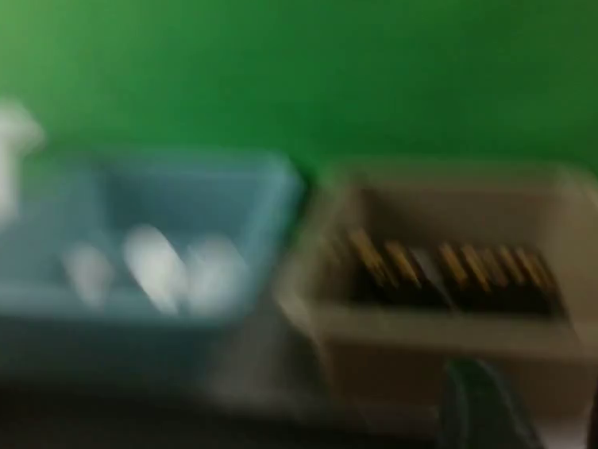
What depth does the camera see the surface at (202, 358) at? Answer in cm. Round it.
About 47 cm
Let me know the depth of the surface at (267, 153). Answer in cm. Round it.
About 68 cm
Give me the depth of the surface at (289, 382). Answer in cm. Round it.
About 47 cm
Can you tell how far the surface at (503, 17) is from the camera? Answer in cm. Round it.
About 60 cm
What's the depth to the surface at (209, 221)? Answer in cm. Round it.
About 70 cm
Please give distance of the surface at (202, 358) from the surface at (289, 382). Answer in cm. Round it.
About 6 cm
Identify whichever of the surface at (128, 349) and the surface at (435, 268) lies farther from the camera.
The surface at (435, 268)
